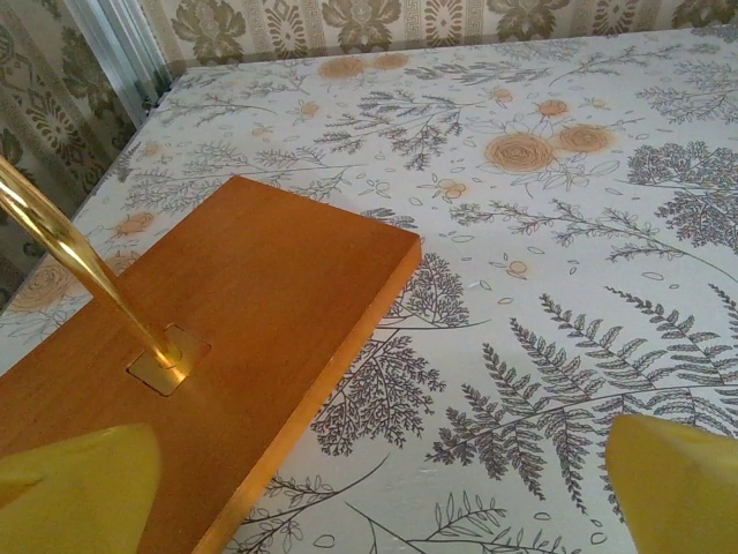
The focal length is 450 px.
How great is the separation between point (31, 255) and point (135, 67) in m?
0.208

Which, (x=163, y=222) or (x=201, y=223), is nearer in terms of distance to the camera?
(x=201, y=223)

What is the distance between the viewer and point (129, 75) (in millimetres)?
423

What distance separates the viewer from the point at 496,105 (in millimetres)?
310

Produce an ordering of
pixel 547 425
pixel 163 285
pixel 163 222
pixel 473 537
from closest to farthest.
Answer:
pixel 473 537
pixel 547 425
pixel 163 285
pixel 163 222

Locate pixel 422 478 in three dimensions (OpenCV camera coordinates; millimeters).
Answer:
(17, 71, 158)

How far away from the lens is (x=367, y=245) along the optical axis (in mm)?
211

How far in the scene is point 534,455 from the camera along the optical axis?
0.158 meters

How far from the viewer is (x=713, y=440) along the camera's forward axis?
0.077 meters

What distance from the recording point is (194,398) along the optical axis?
16.9 cm

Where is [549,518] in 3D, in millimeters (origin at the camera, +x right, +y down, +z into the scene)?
(57, 78, 145)

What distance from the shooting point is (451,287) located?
0.693 ft

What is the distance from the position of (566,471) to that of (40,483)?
149mm

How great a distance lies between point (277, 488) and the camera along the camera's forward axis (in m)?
0.161

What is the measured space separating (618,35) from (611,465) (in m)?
0.382

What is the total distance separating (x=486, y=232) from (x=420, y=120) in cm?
11.7

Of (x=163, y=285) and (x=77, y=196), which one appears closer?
(x=163, y=285)

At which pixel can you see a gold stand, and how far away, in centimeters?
[81,271], 13.9 centimeters
